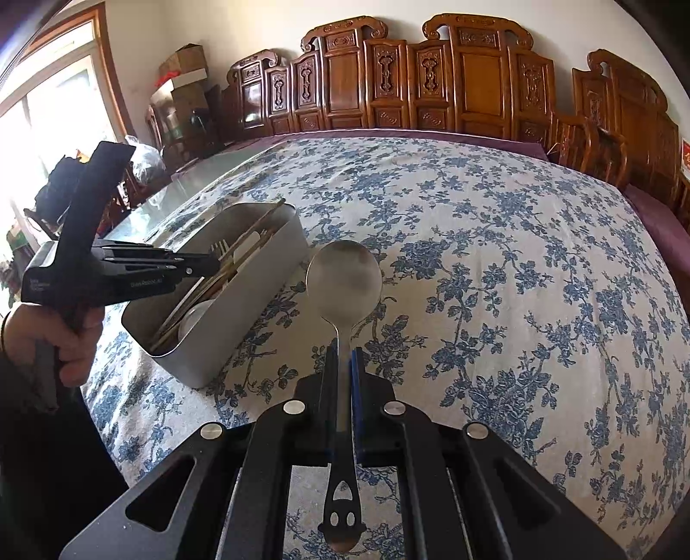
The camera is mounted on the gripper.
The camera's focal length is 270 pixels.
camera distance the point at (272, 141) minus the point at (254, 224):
99.9 cm.
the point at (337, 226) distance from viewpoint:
32.9 cm.
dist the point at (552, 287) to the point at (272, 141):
153.7 cm.
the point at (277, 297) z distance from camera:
25.9 cm.
